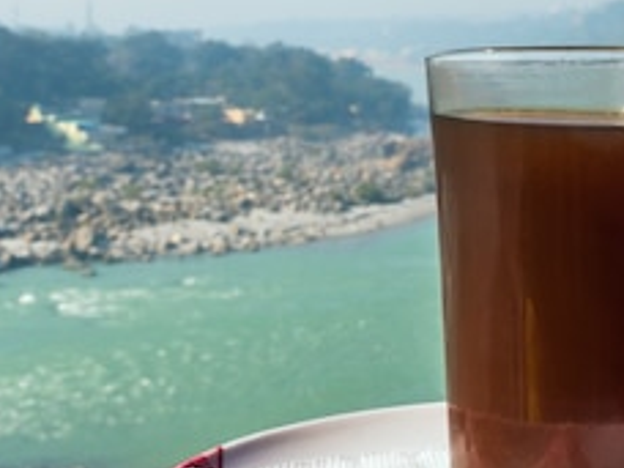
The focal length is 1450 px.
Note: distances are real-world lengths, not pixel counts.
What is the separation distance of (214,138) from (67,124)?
358 centimetres

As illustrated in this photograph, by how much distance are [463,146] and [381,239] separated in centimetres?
2639

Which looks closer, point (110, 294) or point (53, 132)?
point (110, 294)

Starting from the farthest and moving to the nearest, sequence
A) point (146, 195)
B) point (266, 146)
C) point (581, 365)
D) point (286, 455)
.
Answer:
point (266, 146)
point (146, 195)
point (286, 455)
point (581, 365)

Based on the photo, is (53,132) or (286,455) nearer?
(286,455)

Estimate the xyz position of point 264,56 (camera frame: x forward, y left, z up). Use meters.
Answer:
(41.44, 1.34, 5.04)

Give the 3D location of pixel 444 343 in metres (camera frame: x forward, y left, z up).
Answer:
(0.43, -0.04, -0.03)

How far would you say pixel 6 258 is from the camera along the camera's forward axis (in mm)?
25306

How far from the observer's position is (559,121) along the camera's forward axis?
0.40m

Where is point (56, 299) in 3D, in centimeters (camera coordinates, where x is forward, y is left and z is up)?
(2297, 383, -97)

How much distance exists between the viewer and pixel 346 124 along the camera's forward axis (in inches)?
1528

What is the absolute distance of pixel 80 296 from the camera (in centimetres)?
2300

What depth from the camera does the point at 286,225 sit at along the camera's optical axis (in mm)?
27807

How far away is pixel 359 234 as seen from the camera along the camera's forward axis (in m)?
27.3

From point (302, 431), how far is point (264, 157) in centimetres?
3431

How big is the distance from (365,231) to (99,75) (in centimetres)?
1198

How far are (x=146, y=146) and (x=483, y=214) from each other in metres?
34.5

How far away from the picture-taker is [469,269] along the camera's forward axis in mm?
412

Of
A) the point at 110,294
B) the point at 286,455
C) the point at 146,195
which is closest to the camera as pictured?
the point at 286,455

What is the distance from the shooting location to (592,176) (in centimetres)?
40

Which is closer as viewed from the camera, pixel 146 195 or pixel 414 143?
pixel 146 195

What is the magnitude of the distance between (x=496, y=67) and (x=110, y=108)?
35488mm

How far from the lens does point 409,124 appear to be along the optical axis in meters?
41.2
